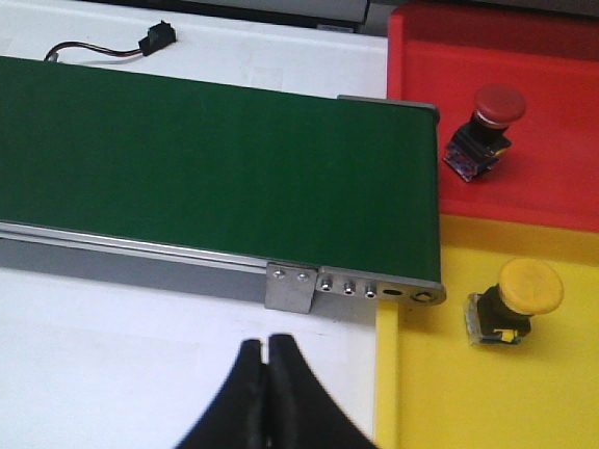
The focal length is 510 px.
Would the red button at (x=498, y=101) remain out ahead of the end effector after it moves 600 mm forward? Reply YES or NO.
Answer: NO
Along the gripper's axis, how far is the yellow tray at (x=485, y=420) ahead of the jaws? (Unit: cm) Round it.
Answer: approx. 17 cm
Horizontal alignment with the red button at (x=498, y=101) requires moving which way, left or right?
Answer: right
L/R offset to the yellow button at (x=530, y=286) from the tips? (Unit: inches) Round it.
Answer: right: 6 in
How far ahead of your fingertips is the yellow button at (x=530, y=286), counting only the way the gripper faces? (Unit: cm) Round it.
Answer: approx. 18 cm
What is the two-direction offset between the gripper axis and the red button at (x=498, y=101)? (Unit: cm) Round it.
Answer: right: 18 cm, up: 3 cm
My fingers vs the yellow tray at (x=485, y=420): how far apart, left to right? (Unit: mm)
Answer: right: 144 mm
